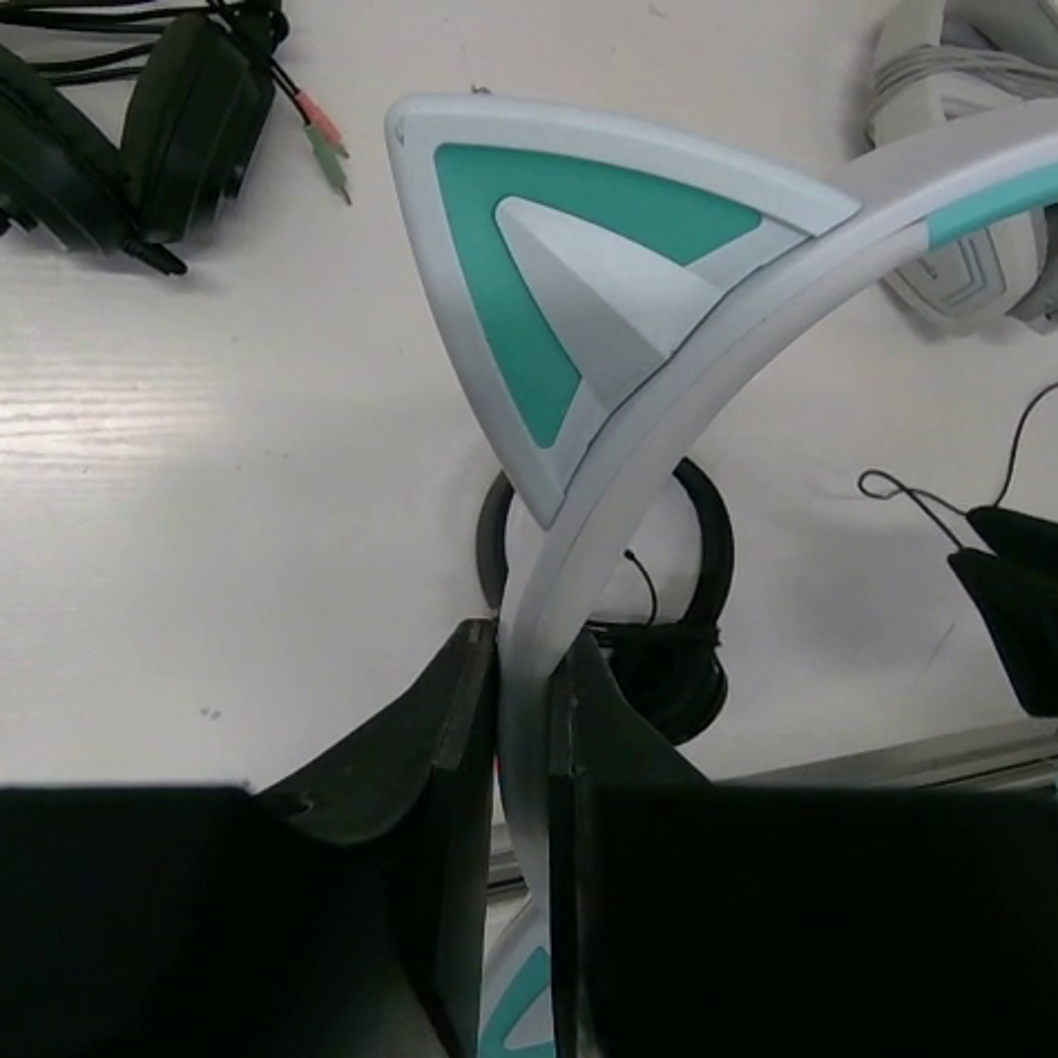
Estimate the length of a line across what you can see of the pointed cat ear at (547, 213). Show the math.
Actual span ~ 4.0 cm
Endpoints: (430, 98), (680, 344)
Span in pixels = sqrt((680 - 430)**2 + (344 - 98)**2) = 351 px
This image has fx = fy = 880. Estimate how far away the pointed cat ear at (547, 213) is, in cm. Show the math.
Distance from the camera = focal length * actual span / span in pixels = 880 * 4.0 / 351 = 10.0 cm
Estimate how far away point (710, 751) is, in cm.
54.2
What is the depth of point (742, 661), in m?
0.546
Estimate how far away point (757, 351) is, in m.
0.106
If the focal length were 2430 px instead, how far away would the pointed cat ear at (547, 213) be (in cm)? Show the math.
Distance from the camera = focal length * actual span / span in pixels = 2430 * 4.0 / 351 = 27.7 cm
